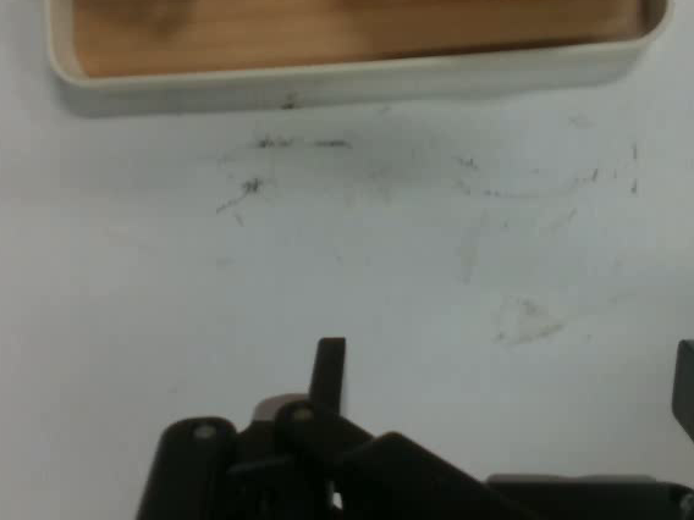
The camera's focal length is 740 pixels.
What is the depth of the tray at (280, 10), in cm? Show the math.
True size ≈ 30.5 cm
Edges: (47, 17), (666, 17)
Size in pixels = 666 − 47 = 619 px
Distance from the camera = focal length × true size ÷ size in pixels = 740 × 30.5 ÷ 619 = 36.5 cm
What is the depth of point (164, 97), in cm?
38.5
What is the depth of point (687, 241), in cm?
36.2
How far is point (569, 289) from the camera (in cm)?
36.8
